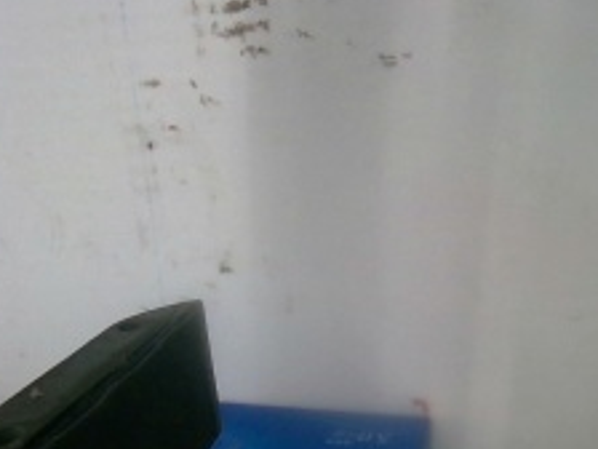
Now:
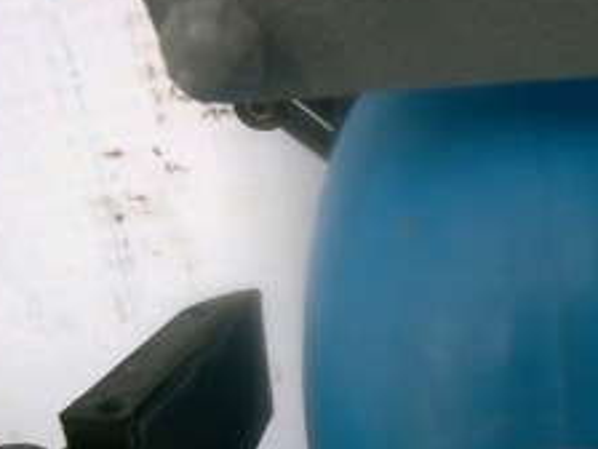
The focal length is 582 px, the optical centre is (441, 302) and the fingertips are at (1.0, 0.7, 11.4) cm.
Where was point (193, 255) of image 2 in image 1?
[218, 186]
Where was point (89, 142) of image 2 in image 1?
[129, 71]
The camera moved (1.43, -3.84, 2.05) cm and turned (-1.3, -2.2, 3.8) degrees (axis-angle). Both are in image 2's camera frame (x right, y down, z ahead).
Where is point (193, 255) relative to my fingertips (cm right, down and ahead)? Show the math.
Match in image 1: (218, 186)
Lens distortion: small
With the camera's turn undone = (218, 186) rotated by (1.3, 2.2, -3.8) degrees = (235, 188)
Disparity in y = 188 − 255 = -67 px
Pixels from centre = 188 − 302 = -114 px
Depth = (focal length × move down − pixels from centre × move ahead) ÷ disparity = (582 × (-3.84) − (-114) × 2.05) ÷ (-67) = (-2234.88 − (-233.7)) ÷ (-67) = -2001.18 ÷ (-67) = 29.9 cm
Right of the camera = (x − centre x) × depth ÷ focal length = (193 − 441) × 29.9 ÷ 582 = -12.7 cm
Down from the camera = (y − centre y) × depth ÷ focal length = (255 − 302) × 29.9 ÷ 582 = -2.4 cm
From the fingertips = (right, down, depth) − fingertips = (-12.7, -2.4, 29.9) − (1.0, 0.7, 11.4) = (-13.7, -3.1, 18.5) cm
Is that point where the fingertips would close? no
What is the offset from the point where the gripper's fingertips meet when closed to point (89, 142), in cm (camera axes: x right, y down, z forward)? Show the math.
Match in image 1: (129, 71)
Lens distortion: small
With the camera's turn undone = (129, 71) rotated by (1.3, 2.2, -3.8) degrees = (140, 81)
Disparity in y = 81 − 142 = -61 px
Pixels from centre = 81 − 302 = -221 px
Depth = (focal length × move down − pixels from centre × move ahead) ÷ disparity = (582 × (-3.84) − (-221) × 2.05) ÷ (-61) = (-2234.88 − (-453.05)) ÷ (-61) = -1781.83 ÷ (-61) = 29.2 cm
Right of the camera ≈ -17.8 cm
Down from the camera ≈ -8.1 cm
From the fingertips = (right, down, depth) − fingertips = (-17.8, -8.1, 29.2) − (1.0, 0.7, 11.4) = (-18.8, -8.8, 17.8) cm
Is that point where the fingertips would close? no
